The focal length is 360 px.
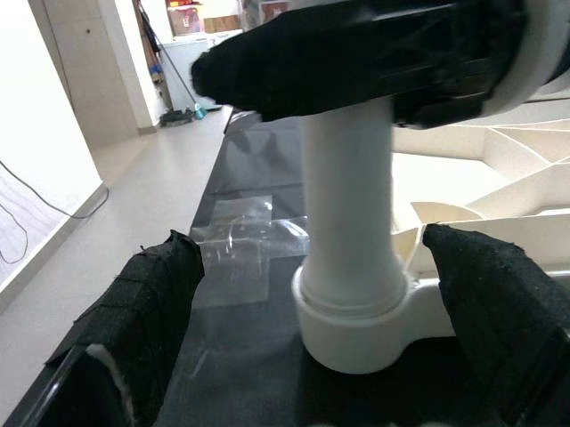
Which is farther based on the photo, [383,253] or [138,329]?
[383,253]

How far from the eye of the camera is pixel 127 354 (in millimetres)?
63

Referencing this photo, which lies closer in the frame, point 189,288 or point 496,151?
point 189,288

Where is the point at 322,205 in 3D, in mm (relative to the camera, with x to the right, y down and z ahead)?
(17, -4, 147)

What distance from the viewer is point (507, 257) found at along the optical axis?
0.246 ft

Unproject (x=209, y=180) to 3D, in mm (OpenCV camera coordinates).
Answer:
(-79, -37, 388)

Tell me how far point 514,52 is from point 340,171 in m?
0.065

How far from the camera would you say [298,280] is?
0.584 ft

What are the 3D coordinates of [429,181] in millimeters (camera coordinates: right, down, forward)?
(140, -31, 336)

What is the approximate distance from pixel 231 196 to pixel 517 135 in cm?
28.0

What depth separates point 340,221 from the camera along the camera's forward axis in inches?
5.76

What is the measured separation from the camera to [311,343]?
0.568ft

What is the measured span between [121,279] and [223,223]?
22.4 cm

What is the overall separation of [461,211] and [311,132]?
0.403ft

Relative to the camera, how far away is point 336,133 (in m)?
0.126

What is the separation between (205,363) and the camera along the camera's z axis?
17.7cm

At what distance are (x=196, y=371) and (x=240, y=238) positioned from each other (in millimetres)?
115

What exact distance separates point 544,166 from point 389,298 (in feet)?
0.744

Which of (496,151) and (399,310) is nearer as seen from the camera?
(399,310)

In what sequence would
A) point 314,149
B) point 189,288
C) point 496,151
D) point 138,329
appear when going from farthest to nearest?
1. point 496,151
2. point 314,149
3. point 189,288
4. point 138,329

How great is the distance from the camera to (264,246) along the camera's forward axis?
0.260m

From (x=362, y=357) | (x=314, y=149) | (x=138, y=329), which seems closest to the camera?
(x=138, y=329)

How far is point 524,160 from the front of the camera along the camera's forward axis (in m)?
0.312
